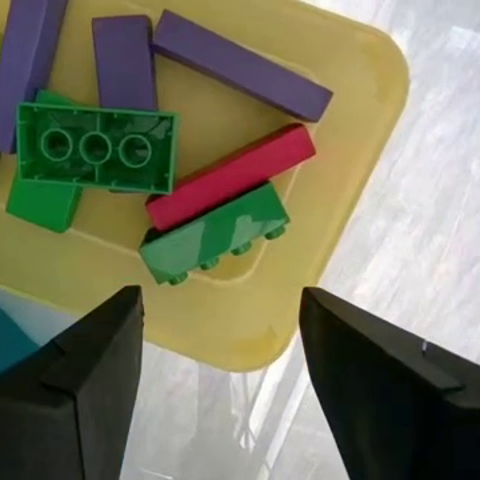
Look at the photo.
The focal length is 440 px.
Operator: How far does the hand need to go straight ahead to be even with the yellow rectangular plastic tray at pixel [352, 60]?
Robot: ~4.5 in
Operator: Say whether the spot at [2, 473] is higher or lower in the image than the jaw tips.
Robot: lower
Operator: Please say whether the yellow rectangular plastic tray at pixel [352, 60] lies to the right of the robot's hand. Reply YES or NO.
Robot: YES
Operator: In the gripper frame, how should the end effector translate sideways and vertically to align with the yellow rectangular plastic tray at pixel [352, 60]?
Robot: right by 2.6 in and up by 2.5 in
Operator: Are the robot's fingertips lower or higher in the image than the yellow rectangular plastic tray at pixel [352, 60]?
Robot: lower
